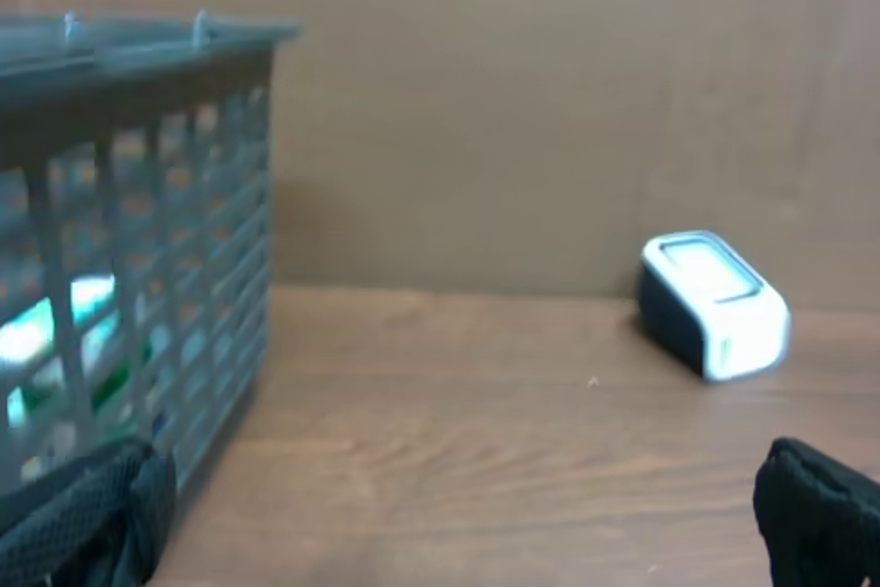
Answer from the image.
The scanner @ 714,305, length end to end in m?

About 0.151 m

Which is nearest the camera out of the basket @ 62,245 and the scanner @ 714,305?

The basket

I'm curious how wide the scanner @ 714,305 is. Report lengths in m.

About 0.105 m

